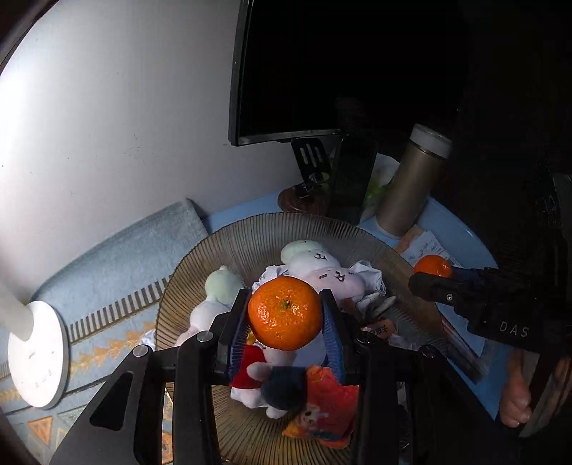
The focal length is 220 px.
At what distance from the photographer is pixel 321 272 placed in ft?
0.62

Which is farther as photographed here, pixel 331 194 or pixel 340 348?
pixel 331 194

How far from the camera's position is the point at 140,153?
8.18 inches

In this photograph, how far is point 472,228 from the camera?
1.003 ft

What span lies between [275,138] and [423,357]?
0.671 feet

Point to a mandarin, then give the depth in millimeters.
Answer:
(284, 313), 97 millimeters

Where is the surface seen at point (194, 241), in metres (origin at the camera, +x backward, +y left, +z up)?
(-0.290, 0.125, -0.004)

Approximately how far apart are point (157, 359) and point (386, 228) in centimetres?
38.8

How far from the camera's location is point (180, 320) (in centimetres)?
16.4

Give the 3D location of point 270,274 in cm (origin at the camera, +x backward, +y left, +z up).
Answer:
(-22.4, 1.4, -3.7)

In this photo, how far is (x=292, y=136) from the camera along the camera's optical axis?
0.676 feet

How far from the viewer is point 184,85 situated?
7.44 inches

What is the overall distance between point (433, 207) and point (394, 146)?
13.8 centimetres

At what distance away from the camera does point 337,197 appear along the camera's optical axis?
0.31m

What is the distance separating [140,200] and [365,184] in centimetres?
32.9

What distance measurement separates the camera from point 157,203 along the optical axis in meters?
0.27

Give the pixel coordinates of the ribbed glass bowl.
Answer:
[221,246]

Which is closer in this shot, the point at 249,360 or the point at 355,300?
the point at 249,360

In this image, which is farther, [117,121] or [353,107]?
[353,107]
